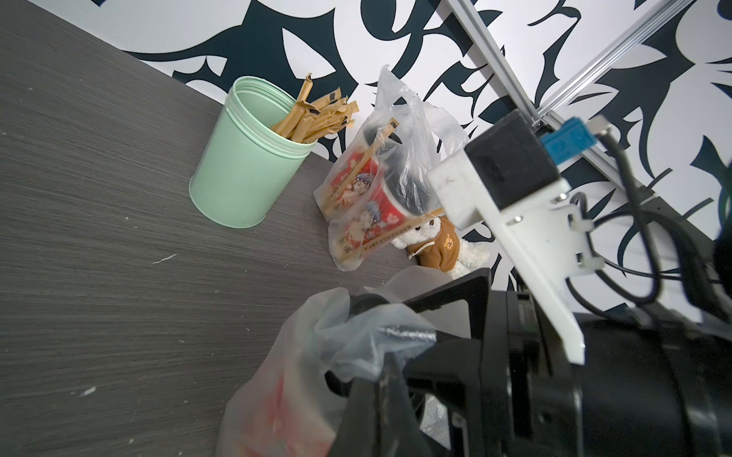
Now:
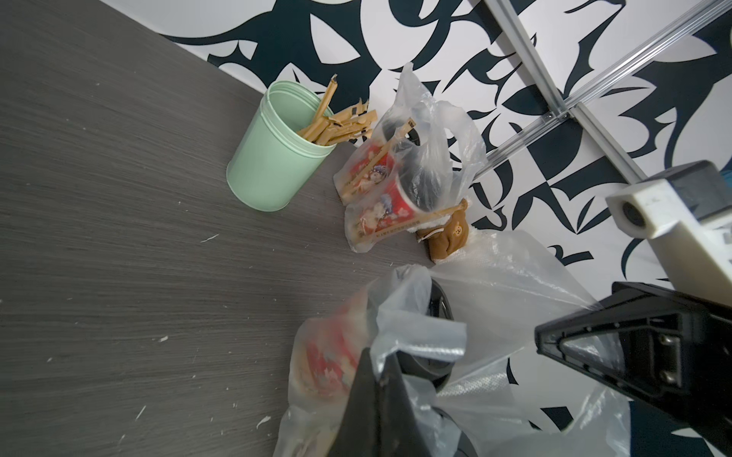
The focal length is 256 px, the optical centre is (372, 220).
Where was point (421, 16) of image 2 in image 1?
[394, 30]
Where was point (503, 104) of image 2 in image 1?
[479, 116]
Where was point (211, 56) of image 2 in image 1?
[176, 73]
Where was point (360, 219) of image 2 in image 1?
[346, 233]
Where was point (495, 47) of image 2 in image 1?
[467, 59]
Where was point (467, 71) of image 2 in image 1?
[442, 84]
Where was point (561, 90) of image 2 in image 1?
[532, 100]
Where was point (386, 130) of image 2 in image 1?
[367, 135]
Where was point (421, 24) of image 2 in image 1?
[394, 38]
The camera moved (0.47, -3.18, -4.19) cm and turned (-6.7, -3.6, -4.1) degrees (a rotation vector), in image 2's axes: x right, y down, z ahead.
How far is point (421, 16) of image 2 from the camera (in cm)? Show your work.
In image 1: (394, 30)
Lens distortion: small, but non-square pixels can throw off triangulation
Estimated depth ≈ 49.9 cm
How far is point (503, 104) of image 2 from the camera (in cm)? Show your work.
In image 1: (479, 116)
Lens distortion: small, but non-square pixels can throw off triangulation
Estimated depth ≈ 70.1 cm
